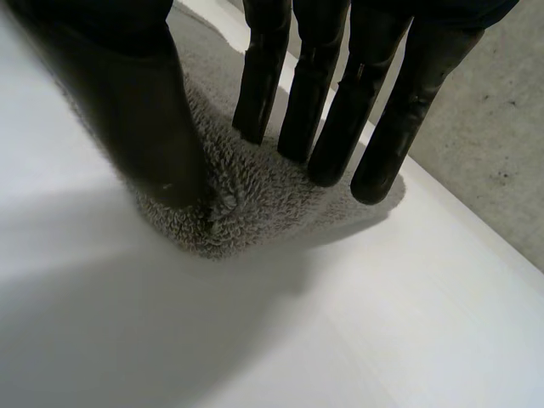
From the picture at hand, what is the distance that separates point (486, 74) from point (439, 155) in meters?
0.15

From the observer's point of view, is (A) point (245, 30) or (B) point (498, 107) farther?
(A) point (245, 30)

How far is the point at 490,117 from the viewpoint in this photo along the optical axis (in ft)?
1.82

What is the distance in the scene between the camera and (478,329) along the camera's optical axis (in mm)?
339

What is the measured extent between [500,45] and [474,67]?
0.04 metres

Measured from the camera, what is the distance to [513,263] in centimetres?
49.6

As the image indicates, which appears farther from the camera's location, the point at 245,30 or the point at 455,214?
the point at 245,30

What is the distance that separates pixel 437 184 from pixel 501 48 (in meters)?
0.24

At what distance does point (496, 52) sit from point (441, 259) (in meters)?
0.39

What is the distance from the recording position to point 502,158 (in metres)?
0.55

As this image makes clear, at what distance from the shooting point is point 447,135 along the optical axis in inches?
23.46

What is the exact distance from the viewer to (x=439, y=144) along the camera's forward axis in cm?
60.6

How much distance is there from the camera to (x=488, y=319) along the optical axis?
1.171 feet

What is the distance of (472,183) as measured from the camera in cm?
58.1

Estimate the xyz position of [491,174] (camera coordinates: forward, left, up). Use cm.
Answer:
(56.3, -37.7, 4.5)

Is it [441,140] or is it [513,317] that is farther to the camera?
[441,140]

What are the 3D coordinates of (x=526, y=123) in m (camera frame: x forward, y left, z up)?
(0.528, -0.410, 0.124)
